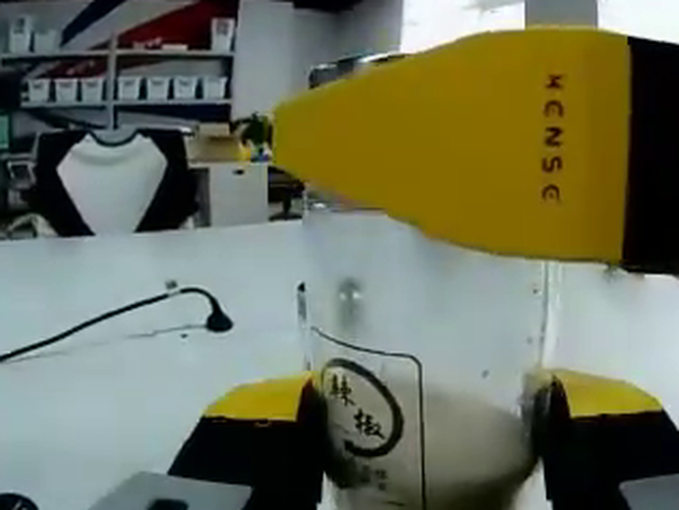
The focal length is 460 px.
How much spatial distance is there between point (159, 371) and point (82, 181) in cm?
82.2

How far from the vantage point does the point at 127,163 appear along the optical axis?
1.128 meters

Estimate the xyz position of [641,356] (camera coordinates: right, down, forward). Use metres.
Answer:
(0.355, 0.141, 0.449)

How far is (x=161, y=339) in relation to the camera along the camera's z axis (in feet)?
1.797

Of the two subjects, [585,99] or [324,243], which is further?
[324,243]

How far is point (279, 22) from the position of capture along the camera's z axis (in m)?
4.891

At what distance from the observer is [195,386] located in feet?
1.486

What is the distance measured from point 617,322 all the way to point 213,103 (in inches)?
192.24

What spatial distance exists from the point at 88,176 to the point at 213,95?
3.996 m

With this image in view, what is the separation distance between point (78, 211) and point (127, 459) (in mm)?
919

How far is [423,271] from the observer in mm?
76

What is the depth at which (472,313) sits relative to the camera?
0.077 m

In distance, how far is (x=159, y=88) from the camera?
14.634ft

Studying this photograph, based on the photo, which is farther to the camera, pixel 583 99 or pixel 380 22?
pixel 380 22

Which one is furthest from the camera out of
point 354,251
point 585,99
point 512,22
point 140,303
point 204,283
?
point 512,22

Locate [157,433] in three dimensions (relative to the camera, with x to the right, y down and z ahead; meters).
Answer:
(-0.173, 0.168, 0.371)

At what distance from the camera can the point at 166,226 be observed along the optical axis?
1153 mm

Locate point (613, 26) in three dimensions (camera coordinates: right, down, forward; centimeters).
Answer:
(157.3, -131.1, 201.4)

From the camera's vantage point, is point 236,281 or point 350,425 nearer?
point 350,425

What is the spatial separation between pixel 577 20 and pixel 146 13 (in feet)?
15.060

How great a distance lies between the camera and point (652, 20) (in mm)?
1764

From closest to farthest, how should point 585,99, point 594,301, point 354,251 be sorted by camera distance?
point 585,99 < point 354,251 < point 594,301
